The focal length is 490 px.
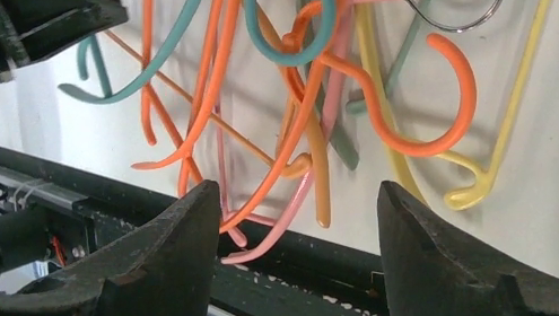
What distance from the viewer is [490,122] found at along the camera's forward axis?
0.825 feet

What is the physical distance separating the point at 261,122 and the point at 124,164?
18.5cm

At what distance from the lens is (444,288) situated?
0.266 feet

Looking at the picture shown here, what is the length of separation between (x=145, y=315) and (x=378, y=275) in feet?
0.912

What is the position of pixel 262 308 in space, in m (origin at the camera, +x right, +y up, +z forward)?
(-0.013, -0.118, 0.392)

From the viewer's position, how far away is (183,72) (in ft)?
1.304

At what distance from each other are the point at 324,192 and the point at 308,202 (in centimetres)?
4.8

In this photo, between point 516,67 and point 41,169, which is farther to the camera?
point 41,169

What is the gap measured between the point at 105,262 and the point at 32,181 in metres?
0.606

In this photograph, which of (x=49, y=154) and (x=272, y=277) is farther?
(x=49, y=154)

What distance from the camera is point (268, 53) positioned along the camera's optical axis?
0.854 feet

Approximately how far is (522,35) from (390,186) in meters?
0.148

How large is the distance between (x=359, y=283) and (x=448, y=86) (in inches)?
6.26

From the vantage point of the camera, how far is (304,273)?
1.221ft

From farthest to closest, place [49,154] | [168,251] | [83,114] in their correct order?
1. [49,154]
2. [83,114]
3. [168,251]

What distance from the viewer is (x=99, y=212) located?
0.518m

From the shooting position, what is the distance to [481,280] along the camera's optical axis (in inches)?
2.92

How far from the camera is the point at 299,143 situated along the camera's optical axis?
0.333 metres

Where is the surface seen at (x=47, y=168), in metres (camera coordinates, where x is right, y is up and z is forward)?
(-0.278, -0.012, 0.601)

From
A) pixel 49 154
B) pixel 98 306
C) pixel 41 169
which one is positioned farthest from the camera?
pixel 41 169

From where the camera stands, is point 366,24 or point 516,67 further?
point 366,24

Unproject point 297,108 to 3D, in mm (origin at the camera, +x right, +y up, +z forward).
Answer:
(11, 29, 287)

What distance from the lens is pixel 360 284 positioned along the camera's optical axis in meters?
0.347
